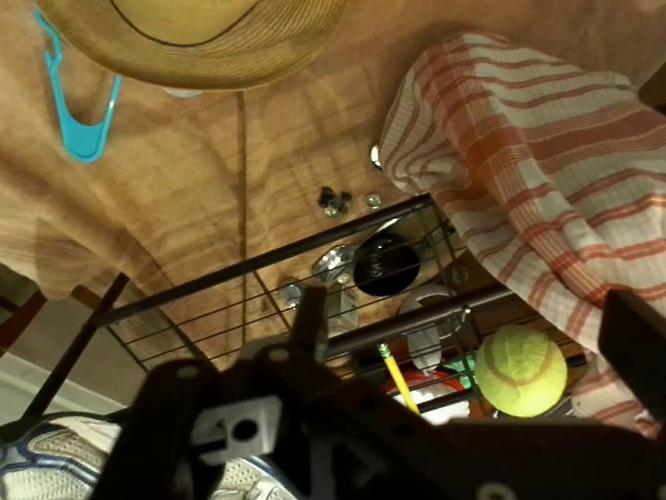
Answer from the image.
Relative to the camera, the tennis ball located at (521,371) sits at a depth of 32.9 cm.
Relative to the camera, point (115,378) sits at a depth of 192.7 cm.
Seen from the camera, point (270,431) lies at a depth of 11.7 cm.
